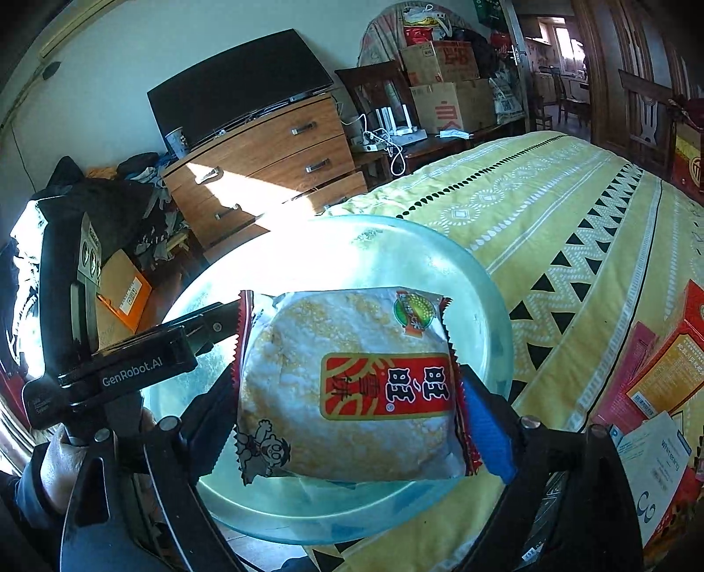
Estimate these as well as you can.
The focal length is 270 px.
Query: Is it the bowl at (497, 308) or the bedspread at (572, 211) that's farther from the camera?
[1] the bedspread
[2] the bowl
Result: 1
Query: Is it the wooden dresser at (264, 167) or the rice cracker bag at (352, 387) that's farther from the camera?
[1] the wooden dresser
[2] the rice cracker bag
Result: 1
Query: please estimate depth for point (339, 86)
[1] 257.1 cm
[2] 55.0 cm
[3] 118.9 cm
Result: 3
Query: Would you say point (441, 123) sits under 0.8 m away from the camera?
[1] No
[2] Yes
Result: 1
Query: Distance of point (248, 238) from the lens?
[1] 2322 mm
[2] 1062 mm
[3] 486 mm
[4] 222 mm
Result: 2
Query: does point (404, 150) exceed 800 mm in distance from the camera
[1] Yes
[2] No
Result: 1
